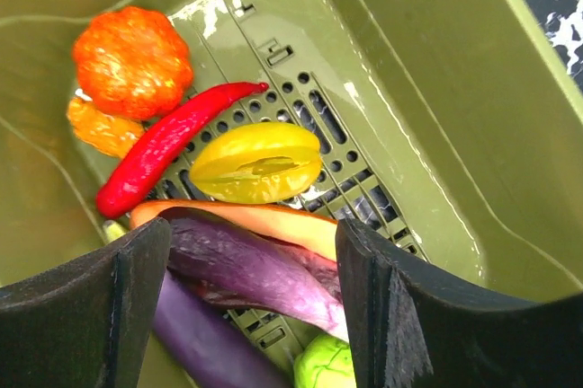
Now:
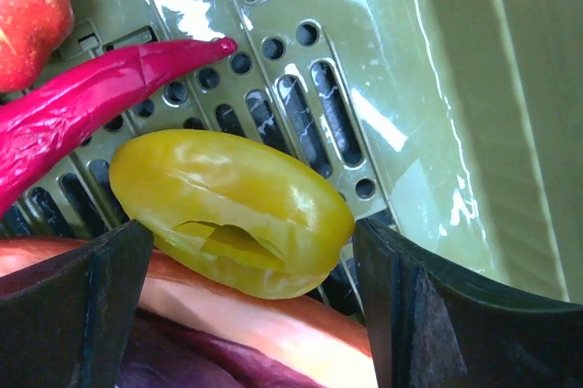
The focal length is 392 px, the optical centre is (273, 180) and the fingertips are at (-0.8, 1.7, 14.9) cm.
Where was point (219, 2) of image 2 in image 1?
[256, 69]
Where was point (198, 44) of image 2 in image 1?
[250, 84]
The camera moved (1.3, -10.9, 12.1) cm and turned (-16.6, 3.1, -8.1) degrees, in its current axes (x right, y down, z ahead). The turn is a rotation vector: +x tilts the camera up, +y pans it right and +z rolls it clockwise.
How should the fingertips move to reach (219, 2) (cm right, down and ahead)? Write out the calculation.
Match in image 1: (256, 69)
Lens distortion: small
Corrected for the turn = (256, 69) rotated by (16.6, -3.1, 8.1) degrees = (258, -72)
Disparity in y = -72 - 2 = -74 px
Pixels from centre = -72 - 180 = -252 px
Depth = (focal length · move down - pixels from centre · move ahead) / disparity = (392 · (-10.9) - (-252) · 12.1) / (-74) = (-4272.8 - (-3049.2)) / (-74) = -1223.6 / (-74) = 16.5 cm
Right of the camera = (x - centre x) · depth / focal length = (219 - 273) · 16.5 / 392 = -2.3 cm
Down from the camera = (y - centre y) · depth / focal length = (2 - 180) · 16.5 / 392 = -7.5 cm
From the fingertips = (right, down, depth) - fingertips = (-2.3, -7.5, 16.5) - (-0.8, 1.7, 14.9) = (-1.5, -9.2, 1.6) cm
Between the fingers? no
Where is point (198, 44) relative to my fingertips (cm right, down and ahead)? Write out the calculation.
Match in image 1: (250, 84)
Lens distortion: small
Corrected for the turn = (250, 84) rotated by (16.6, -3.1, 8.1) degrees = (249, -54)
Disparity in y = -54 - 44 = -98 px
Pixels from centre = -54 - 180 = -234 px
Depth = (focal length · move down - pixels from centre · move ahead) / disparity = (392 · (-10.9) - (-234) · 12.1) / (-98) = (-4272.8 - (-2831.4)) / (-98) = -1441.4 / (-98) = 14.7 cm
Right of the camera = (x - centre x) · depth / focal length = (198 - 273) · 14.7 / 392 = -2.8 cm
Down from the camera = (y - centre y) · depth / focal length = (44 - 180) · 14.7 / 392 = -5.1 cm
From the fingertips = (right, down, depth) - fingertips = (-2.8, -5.1, 14.7) - (-0.8, 1.7, 14.9) = (-2.0, -6.8, -0.2) cm
Between the fingers? no
